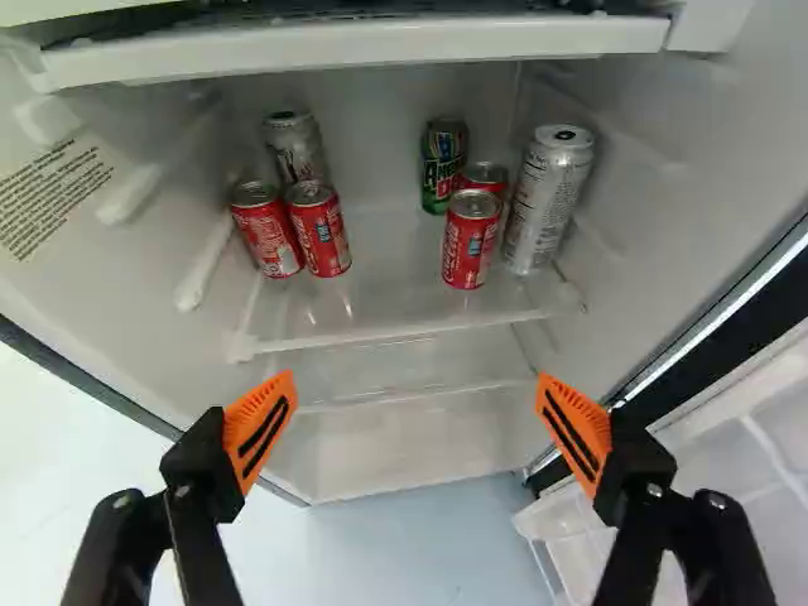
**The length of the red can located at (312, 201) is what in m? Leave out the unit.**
0.109

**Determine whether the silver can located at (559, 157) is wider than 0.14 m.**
No.

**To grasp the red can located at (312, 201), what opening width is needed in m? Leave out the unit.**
0.051

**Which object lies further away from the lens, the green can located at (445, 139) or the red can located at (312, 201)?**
green can

